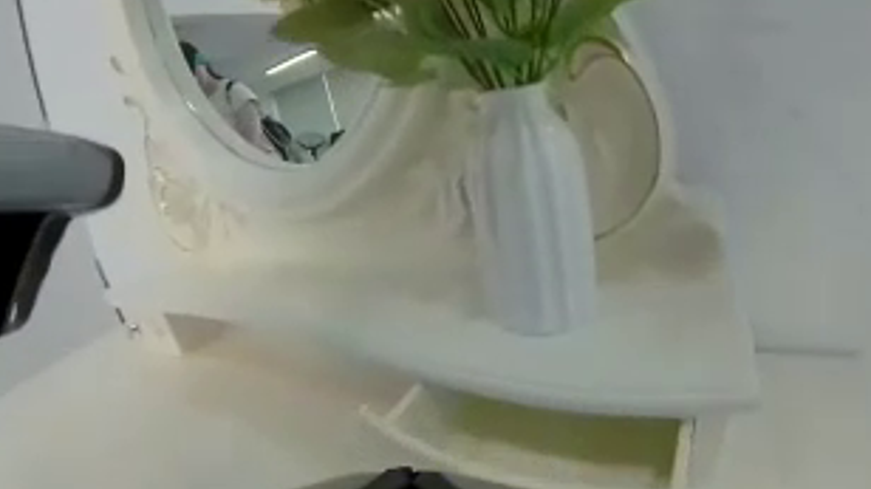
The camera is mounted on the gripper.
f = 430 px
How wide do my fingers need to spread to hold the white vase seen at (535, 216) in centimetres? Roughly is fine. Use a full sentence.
The real-world width of the white vase seen at (535, 216) is close to 6 centimetres.
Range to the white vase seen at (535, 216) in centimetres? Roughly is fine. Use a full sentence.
The depth of the white vase seen at (535, 216) is 19 centimetres.
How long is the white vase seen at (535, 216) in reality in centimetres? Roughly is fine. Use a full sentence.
Measured end to end, the white vase seen at (535, 216) is approximately 12 centimetres.
